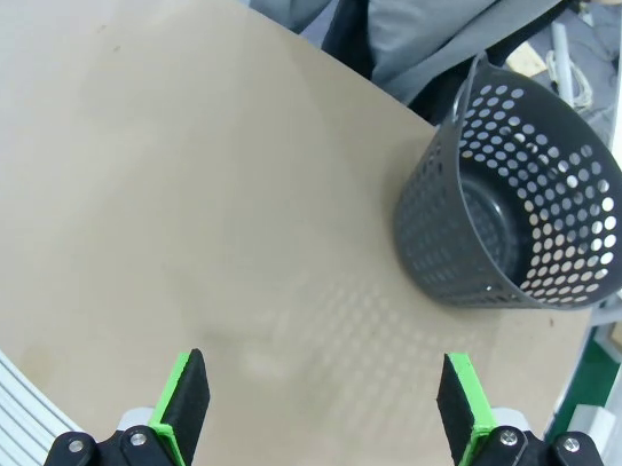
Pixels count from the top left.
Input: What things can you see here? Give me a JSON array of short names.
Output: ["dark grey perforated basket", "beige tabletop", "black and green gripper fingers", "grey and black fabric", "white ridged surface", "white cable", "green surface"]
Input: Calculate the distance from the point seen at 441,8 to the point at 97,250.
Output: 20 inches
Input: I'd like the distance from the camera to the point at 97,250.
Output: 17 inches
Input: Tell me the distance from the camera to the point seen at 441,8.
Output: 18 inches
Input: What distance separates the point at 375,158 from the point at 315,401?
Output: 12 inches
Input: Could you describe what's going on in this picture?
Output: A camera looks down on a mostly bare beige tabletop, with two black and green gripper fingers reaching in at the bottom. A dark grey basket full of round holes sits tilted in view on the right, and grey and black fabric shows beyond the table's edge.
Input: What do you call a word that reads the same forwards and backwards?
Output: A palindrome
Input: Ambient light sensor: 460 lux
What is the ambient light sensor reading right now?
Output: The ambient light sensor reads 460 lux.
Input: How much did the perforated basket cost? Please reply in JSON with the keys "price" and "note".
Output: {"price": null, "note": "The photo can't show what the basket cost."}
